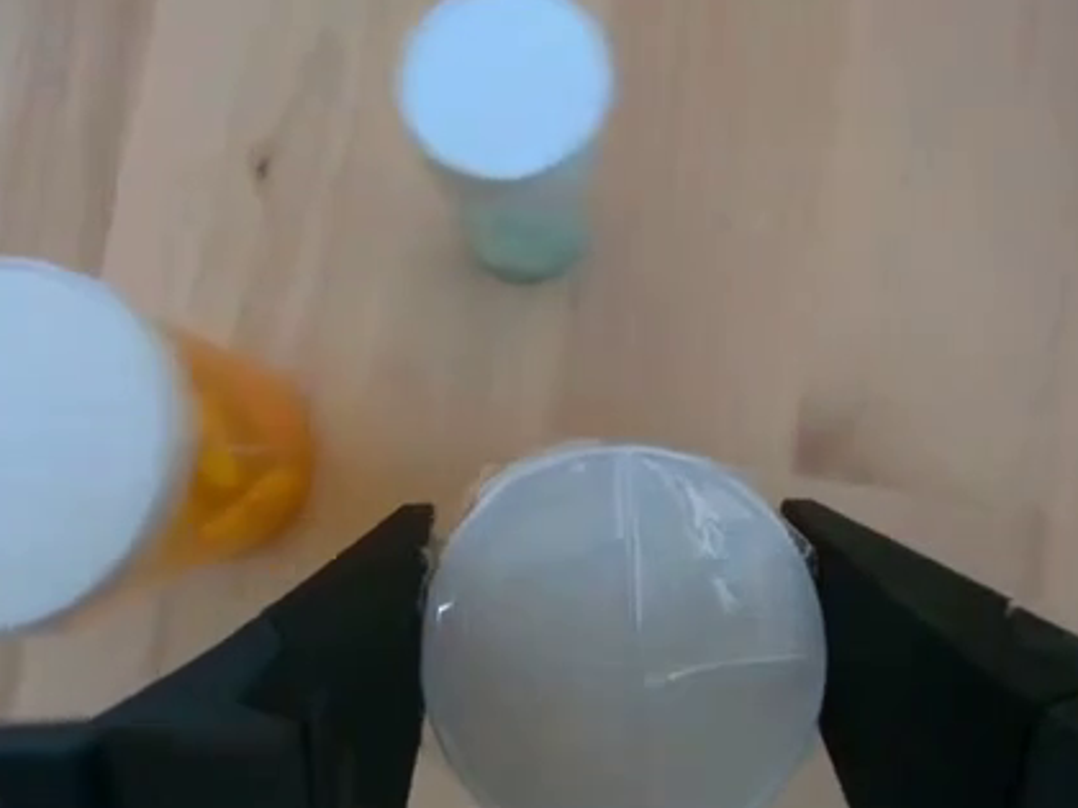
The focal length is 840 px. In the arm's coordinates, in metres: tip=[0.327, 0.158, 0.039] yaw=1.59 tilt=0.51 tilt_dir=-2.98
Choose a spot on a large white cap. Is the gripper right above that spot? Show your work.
Large white cap: pixel (624, 650)
Going straight down, the gripper lands at: (621, 546)
Offset right in the image ≈ 0.000 m
Offset up in the image ≈ -0.010 m
Image right, in the arm's axes = (cos(yaw), sin(yaw)) = (cos(1.59), sin(1.59)) = (-0.019, 1.000)
Image up, in the arm's axes = (-sin(yaw), cos(yaw)) = (-1.000, -0.019)
Move = offset right × image right + offset up × image up = 0.000 × (-0.019, 1.000) + (-0.010) × (-1.000, -0.019) = (0.010, 0.000) m
Goal = tip + move = (0.327, 0.158) + (0.010, 0.000) = (0.337, 0.158) m
Distance to move = √(0.010² + 0.000²) = 0.010 m
Lined up (within 0.02 m)? 0.010 < 0.02, so yes
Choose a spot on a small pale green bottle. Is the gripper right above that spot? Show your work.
Small pale green bottle: pixel (501, 98)
Going straight down, the gripper lands at: (621, 546)
Offset right in the image ≈ -0.013 m
Offset up in the image ≈ 0.050 m
Image right, in the arm's axes = (cos(yaw), sin(yaw)) = (cos(1.59), sin(1.59)) = (-0.019, 1.000)
Image up, in the arm's axes = (-sin(yaw), cos(yaw)) = (-1.000, -0.019)
Move = offset right × image right + offset up × image up = -0.013 × (-0.019, 1.000) + 0.050 × (-1.000, -0.019) = (-0.050, -0.014) m
Goal = tip + move = (0.327, 0.158) + (-0.050, -0.014) = (0.277, 0.144) m
Distance to move = √((-0.050)² + (-0.014)²) = 0.052 m
Lined up (within 0.02 m)? 0.052 ≥ 0.02, so no
